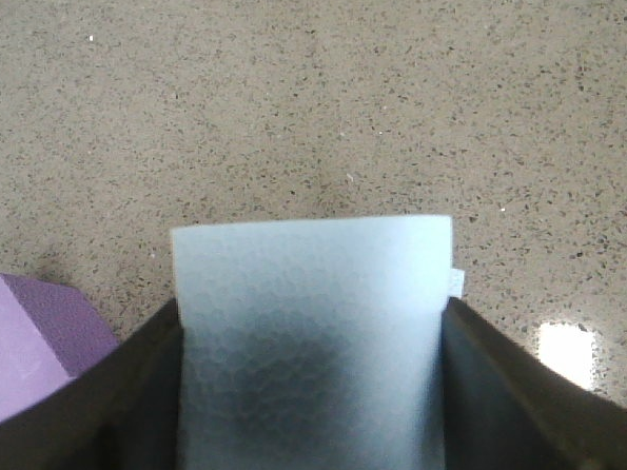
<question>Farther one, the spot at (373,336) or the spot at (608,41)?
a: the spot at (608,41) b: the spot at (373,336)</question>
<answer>a: the spot at (608,41)</answer>
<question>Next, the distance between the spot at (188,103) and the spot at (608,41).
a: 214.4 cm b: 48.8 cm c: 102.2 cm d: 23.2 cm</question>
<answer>d: 23.2 cm</answer>
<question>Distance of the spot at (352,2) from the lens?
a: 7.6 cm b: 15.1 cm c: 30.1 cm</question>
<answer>c: 30.1 cm</answer>
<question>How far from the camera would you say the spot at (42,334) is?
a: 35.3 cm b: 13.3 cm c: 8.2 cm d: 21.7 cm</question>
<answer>d: 21.7 cm</answer>
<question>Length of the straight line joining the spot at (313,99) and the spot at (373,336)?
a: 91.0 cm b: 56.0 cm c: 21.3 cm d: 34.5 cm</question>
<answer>c: 21.3 cm</answer>
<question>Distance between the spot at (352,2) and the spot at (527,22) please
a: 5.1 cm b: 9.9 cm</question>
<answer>b: 9.9 cm</answer>
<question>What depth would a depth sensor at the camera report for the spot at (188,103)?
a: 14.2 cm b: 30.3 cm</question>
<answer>b: 30.3 cm</answer>
